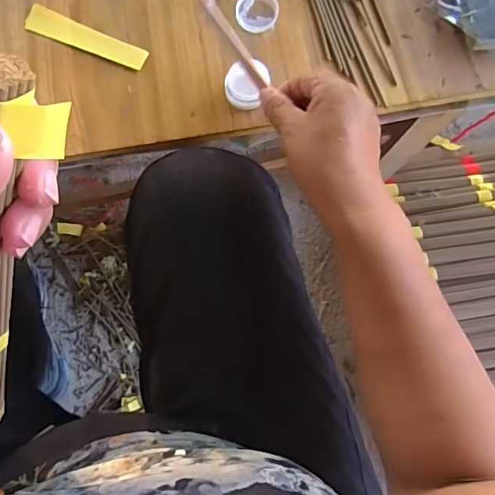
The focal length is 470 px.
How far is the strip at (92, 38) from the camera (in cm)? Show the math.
Edges: (28, 14), (144, 65)
Real size ~ 11.4 cm
Size in the image = sqrt((144 - 28)**2 + (65 - 14)**2) = 127 px
Distance = focal length * real size / size in the image = 470 * 11.4 / 127 = 42.2 cm
